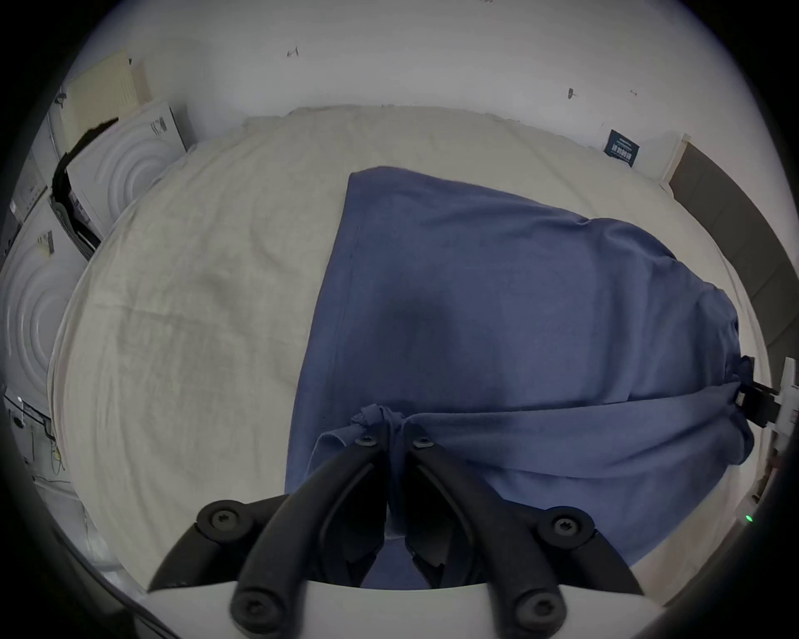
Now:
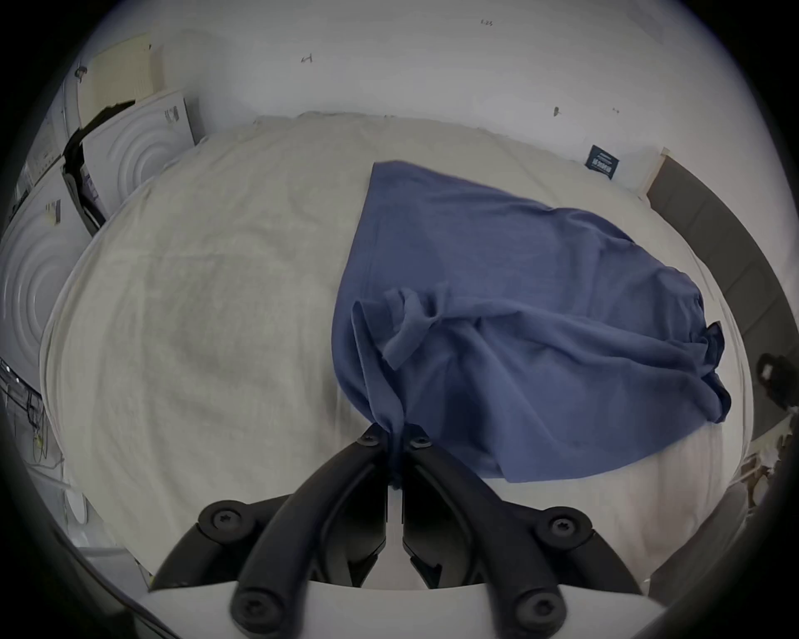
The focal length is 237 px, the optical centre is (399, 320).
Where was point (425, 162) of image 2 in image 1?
[423, 162]
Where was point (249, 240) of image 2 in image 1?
[205, 297]
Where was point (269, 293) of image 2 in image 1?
[222, 381]
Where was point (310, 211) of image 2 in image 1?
[272, 250]
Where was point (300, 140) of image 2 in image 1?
[281, 145]
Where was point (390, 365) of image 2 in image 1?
hidden
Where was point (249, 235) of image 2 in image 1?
[206, 289]
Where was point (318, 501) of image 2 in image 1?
on the gripper
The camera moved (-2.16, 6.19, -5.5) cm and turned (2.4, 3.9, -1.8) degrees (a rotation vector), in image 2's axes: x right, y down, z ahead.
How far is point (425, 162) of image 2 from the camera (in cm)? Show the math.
Same point in image 1: (423, 162)
Lens distortion: too large to triangulate
Estimated depth ≈ 31.4 cm
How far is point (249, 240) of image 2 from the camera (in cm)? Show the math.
Same point in image 1: (205, 297)
Lens distortion: too large to triangulate
Estimated depth ≈ 19.9 cm
